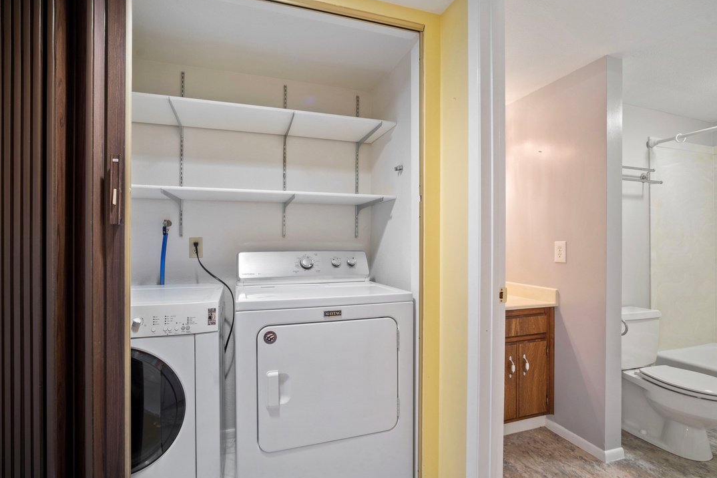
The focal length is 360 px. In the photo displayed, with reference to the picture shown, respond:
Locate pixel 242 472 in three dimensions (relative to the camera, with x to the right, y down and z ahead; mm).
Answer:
(-447, 906, 1388)

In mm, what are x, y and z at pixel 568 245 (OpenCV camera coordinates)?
(1333, 41, 2237)

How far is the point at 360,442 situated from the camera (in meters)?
1.52

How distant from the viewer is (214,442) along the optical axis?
55.6 inches

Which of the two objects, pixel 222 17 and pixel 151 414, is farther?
pixel 222 17

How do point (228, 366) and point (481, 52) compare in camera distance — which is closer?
point (481, 52)

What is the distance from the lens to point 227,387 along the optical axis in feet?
7.07

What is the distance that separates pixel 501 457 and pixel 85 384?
1.39 m

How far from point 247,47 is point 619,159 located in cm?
216

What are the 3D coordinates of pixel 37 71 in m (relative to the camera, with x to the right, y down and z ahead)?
(-0.72, -0.37, 0.83)

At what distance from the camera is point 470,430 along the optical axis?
137 cm

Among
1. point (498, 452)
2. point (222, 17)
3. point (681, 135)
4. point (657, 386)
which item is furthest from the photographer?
point (681, 135)

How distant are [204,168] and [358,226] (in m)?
0.99

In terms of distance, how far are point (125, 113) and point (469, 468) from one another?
1.75 meters

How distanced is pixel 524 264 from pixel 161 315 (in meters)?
2.34

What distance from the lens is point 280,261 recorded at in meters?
2.07

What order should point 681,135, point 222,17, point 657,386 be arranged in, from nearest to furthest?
1. point 222,17
2. point 657,386
3. point 681,135

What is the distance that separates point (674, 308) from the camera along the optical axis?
2766mm

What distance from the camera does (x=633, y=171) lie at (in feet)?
8.94

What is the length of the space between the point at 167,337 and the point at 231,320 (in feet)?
2.72

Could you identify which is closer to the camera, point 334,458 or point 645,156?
point 334,458

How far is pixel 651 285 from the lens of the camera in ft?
8.87

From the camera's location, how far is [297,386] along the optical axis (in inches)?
56.6
